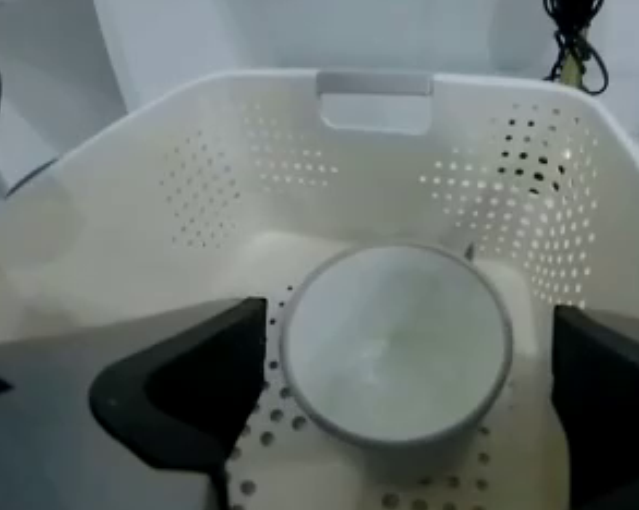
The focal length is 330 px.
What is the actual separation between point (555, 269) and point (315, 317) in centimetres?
13.8

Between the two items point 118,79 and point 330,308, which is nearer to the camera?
point 330,308

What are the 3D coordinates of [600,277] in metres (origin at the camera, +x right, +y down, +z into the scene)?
(0.115, 0.018, 0.111)

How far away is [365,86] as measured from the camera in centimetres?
17.6

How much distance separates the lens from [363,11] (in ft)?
1.05

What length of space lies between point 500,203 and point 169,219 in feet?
0.70

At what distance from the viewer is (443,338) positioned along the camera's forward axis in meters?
0.12

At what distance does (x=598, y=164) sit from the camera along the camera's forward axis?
0.364ft

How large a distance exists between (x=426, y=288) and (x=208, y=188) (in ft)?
0.57

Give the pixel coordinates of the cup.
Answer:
(391, 345)

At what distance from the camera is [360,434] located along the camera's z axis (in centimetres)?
10.5

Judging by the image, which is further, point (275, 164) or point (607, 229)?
point (275, 164)

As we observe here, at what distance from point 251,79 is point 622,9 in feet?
1.42

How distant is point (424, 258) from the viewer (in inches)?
5.43

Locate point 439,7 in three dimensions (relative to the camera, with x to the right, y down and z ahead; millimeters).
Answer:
(128, -281, 289)

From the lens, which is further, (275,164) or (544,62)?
(544,62)

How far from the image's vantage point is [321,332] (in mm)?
129

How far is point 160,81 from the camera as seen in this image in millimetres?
211
